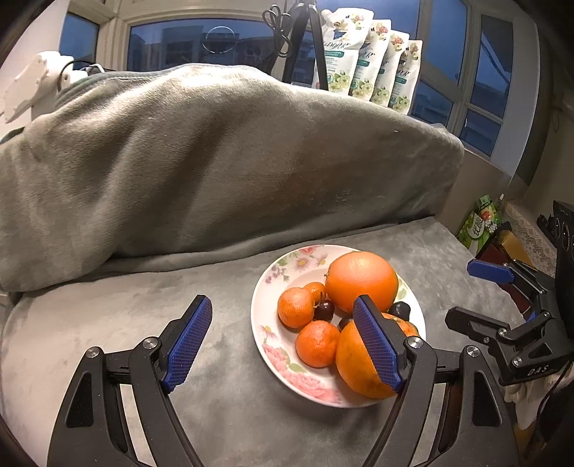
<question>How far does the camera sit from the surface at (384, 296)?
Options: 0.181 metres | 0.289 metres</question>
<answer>0.181 metres</answer>
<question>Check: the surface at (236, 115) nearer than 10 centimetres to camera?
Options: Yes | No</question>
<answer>No</answer>
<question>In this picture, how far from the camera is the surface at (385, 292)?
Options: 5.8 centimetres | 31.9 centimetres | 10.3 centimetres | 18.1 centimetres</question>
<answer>18.1 centimetres</answer>
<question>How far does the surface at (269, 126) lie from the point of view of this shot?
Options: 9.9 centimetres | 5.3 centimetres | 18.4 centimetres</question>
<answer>18.4 centimetres</answer>
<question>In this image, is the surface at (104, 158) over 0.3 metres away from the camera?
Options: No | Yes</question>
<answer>No</answer>
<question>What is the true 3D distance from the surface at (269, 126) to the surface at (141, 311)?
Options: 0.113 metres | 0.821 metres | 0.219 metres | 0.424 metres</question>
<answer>0.219 metres</answer>
